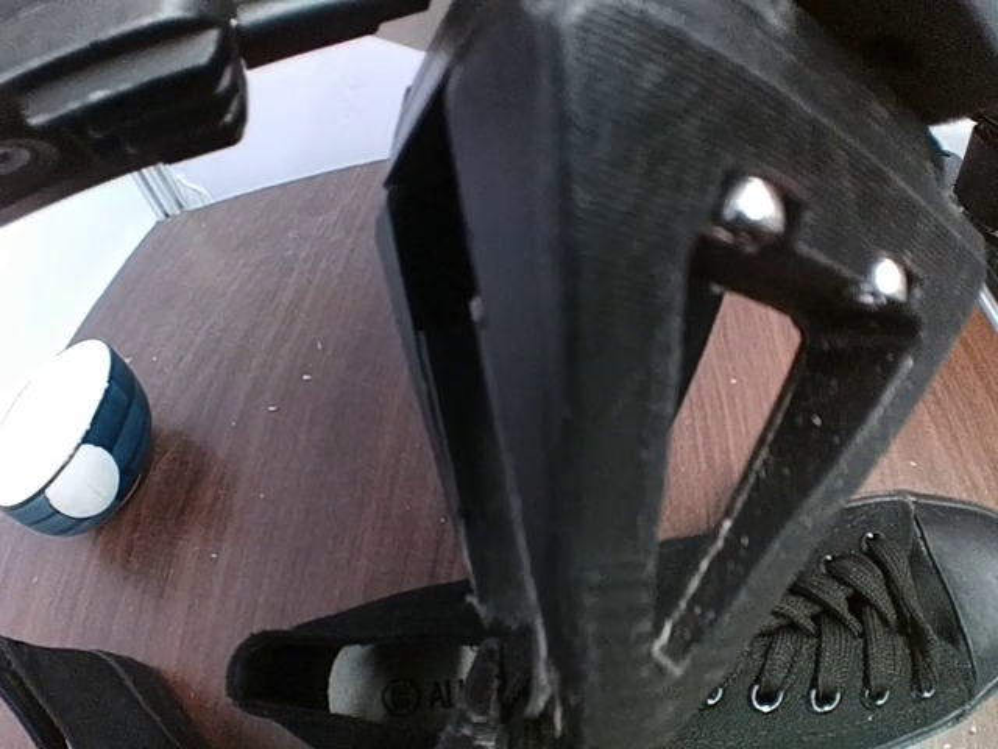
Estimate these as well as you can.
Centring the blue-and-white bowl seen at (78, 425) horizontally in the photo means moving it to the right.
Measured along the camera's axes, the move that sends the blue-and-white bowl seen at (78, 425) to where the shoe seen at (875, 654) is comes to 12 inches right, 2 inches down and 4 inches back.
